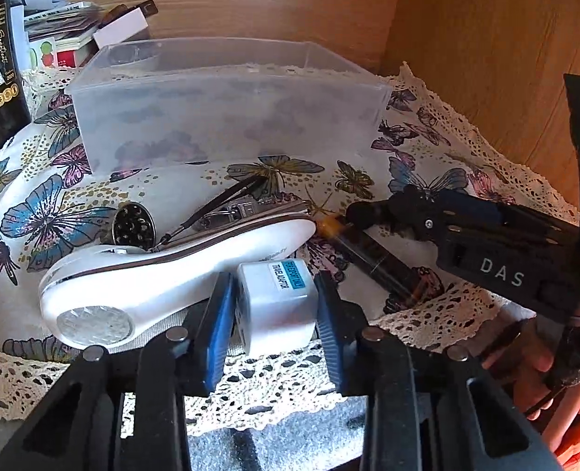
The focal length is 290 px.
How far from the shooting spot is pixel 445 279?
17.2 cm

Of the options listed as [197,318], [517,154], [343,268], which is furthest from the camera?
[517,154]

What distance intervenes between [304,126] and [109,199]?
0.159m

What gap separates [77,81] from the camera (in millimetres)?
133

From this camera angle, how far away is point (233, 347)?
0.124 m

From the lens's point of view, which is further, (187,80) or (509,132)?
(509,132)

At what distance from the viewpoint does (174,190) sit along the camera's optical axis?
183 mm

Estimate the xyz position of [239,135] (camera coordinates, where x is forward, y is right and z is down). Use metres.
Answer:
(0.205, -0.038, -0.076)

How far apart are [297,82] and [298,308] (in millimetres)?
157

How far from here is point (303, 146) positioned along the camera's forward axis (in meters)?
0.237

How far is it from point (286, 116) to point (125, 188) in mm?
132

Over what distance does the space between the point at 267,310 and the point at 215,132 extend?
0.146m

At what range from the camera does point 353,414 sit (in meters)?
0.108

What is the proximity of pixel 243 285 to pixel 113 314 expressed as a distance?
0.181ft

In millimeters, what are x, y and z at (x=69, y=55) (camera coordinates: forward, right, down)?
(210, -262, -207)

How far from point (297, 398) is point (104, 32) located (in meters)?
0.415

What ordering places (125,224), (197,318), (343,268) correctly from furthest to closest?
(343,268) → (125,224) → (197,318)

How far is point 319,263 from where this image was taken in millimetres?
169

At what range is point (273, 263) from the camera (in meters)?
0.114

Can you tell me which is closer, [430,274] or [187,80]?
[187,80]

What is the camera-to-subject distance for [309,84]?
0.187 meters

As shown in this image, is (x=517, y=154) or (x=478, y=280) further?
(x=517, y=154)

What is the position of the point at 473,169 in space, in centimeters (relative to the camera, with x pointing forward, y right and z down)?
(26.6, 20.7, -6.9)
